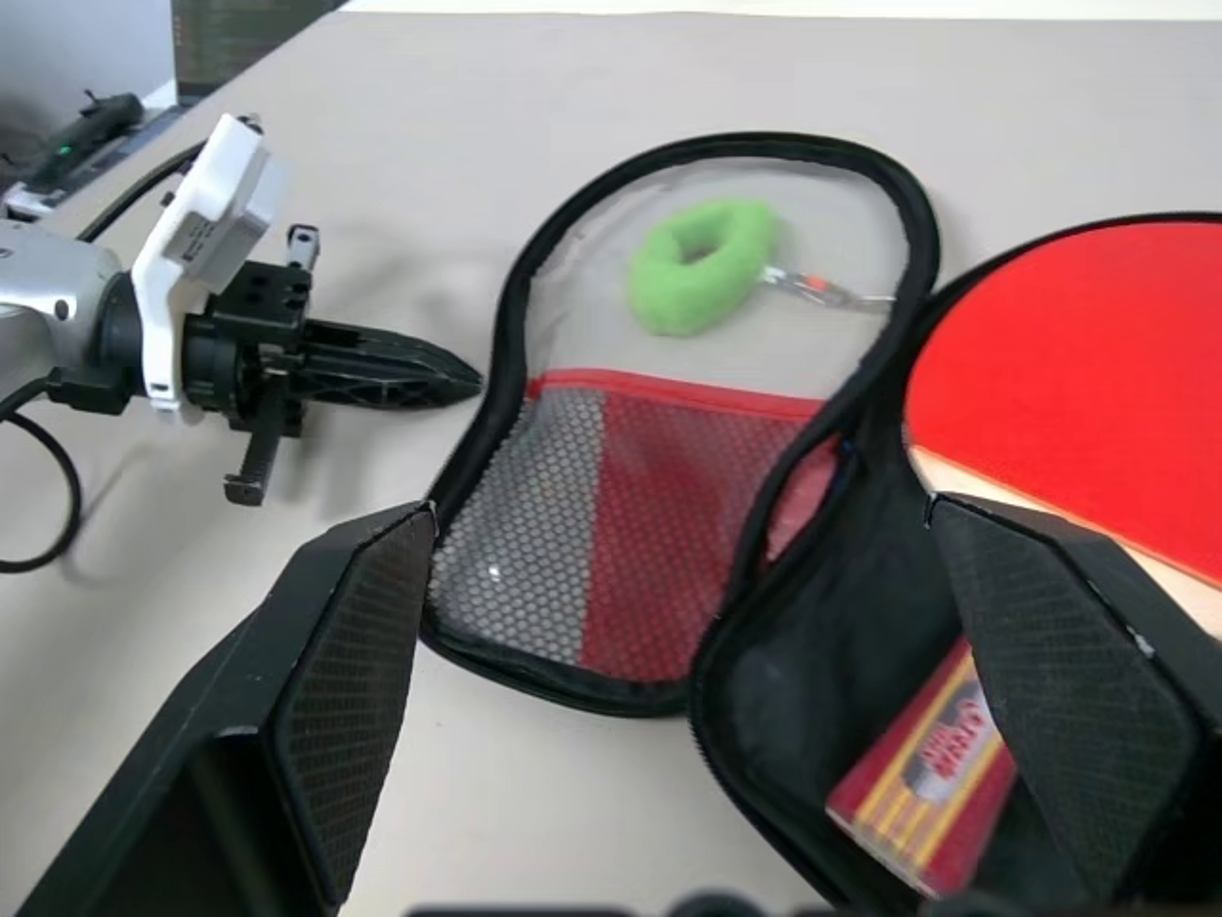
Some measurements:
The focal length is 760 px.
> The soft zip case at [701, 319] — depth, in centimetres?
31.7 cm
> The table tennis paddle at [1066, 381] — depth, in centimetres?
24.2 cm
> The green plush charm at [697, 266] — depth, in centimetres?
32.2 cm
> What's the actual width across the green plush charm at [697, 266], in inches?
2.9 in
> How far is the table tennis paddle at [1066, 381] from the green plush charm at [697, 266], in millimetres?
147 mm
